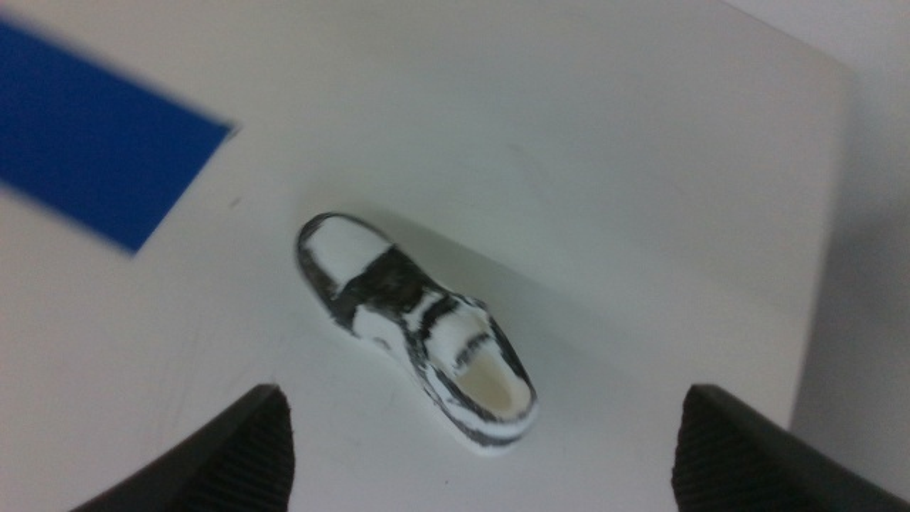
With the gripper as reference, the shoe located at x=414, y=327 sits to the left.
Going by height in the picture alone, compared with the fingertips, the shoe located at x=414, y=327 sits higher.
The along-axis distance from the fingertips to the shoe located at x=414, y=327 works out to 186 millimetres.
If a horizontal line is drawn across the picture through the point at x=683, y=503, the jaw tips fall above it.
